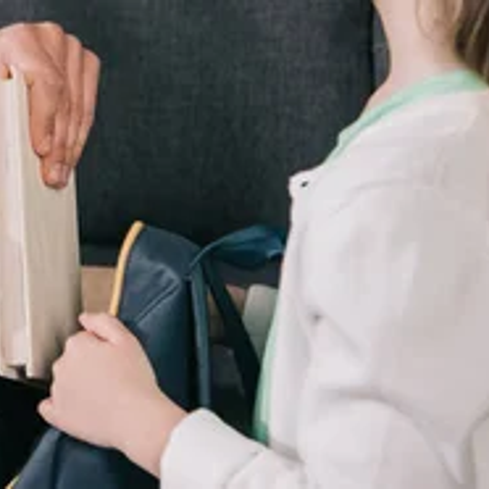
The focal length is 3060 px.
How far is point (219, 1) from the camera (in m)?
2.799
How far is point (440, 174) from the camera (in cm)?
173.6
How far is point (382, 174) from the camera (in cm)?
174.5
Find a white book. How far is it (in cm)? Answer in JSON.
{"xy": [27, 240], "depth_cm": 190.8}
